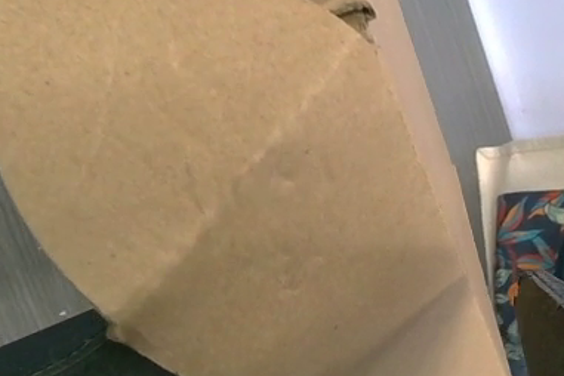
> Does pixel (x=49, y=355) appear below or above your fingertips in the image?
Below
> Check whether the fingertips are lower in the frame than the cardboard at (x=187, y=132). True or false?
True
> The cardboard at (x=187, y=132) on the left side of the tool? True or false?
True
